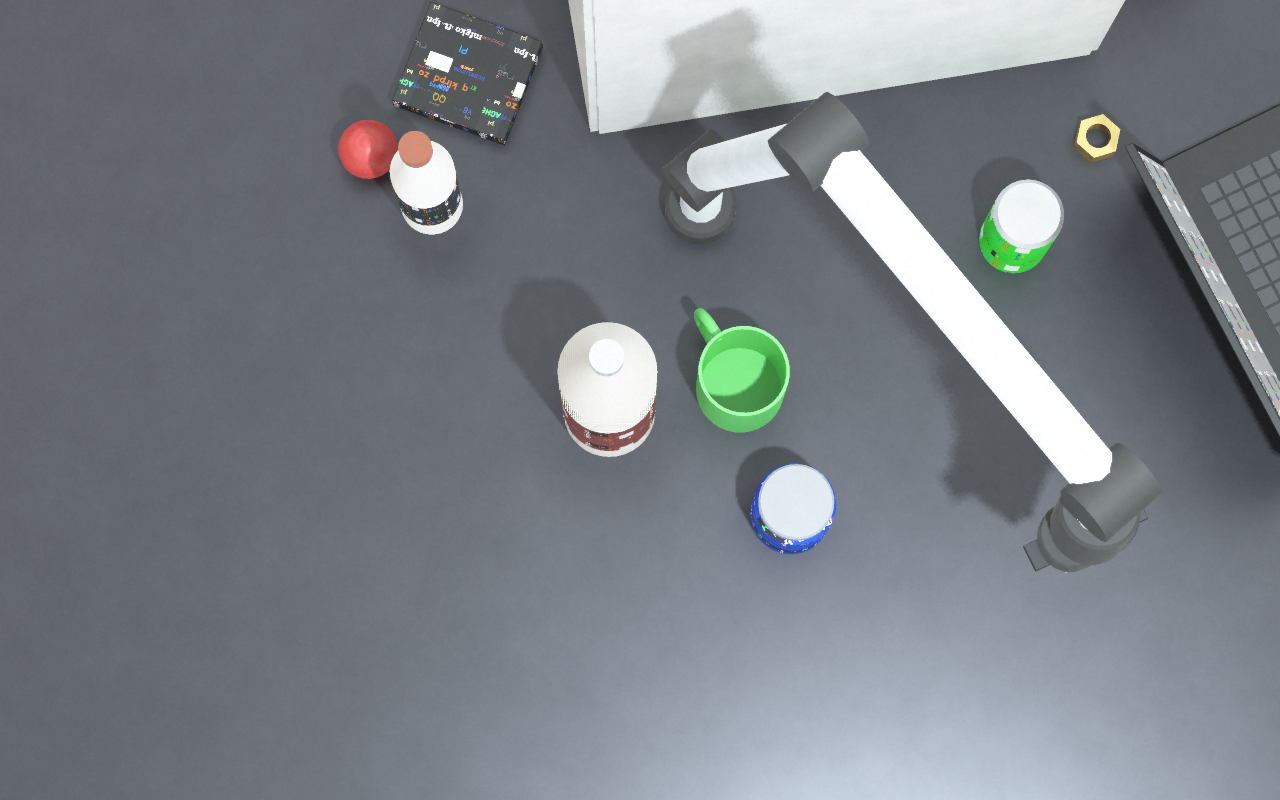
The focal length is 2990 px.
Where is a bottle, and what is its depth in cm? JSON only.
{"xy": [608, 388], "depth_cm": 259.4}
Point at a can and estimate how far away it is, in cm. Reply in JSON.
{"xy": [1021, 226], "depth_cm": 277.3}
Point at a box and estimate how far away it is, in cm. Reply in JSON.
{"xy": [467, 73], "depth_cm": 289.8}
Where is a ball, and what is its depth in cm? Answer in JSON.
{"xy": [367, 149], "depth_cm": 285.0}
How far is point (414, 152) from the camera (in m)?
2.67
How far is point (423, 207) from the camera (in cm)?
277.7
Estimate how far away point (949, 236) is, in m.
2.90
